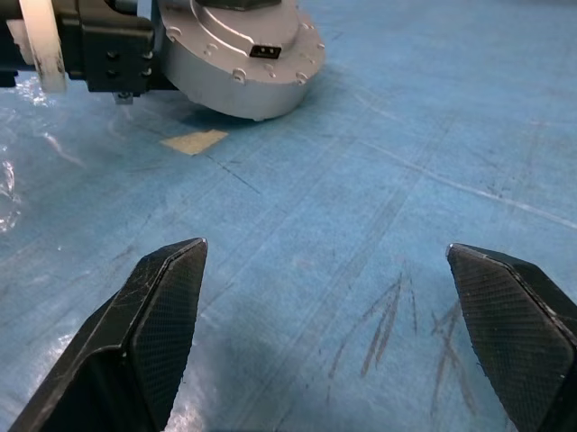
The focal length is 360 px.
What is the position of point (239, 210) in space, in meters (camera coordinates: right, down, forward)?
(-0.019, -0.004, 0.153)

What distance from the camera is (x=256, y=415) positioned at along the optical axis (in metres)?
0.096

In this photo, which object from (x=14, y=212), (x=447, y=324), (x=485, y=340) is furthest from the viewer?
(x=14, y=212)

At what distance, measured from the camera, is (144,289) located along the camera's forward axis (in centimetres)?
7.0

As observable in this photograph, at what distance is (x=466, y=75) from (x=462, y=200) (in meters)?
0.115

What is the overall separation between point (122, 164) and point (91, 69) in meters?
0.047

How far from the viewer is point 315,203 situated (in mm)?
151

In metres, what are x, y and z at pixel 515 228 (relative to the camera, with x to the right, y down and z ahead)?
(0.086, 0.003, 0.132)

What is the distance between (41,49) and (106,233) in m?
0.075

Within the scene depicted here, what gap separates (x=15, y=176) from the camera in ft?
0.610

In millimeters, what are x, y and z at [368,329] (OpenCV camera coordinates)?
(26, 34, 110)

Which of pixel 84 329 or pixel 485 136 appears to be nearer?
pixel 84 329

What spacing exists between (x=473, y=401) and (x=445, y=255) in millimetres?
49

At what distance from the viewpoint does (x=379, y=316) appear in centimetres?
11.3

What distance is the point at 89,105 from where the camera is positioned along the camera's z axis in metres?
0.235

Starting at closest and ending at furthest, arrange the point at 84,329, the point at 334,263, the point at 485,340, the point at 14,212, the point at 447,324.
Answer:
the point at 84,329 < the point at 485,340 < the point at 447,324 < the point at 334,263 < the point at 14,212

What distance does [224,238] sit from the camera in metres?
0.142

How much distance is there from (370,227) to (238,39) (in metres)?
0.110

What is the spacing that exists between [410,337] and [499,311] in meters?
0.034

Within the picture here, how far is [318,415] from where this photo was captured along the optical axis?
95 millimetres

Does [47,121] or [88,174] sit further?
[47,121]

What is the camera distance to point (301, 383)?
0.101 meters
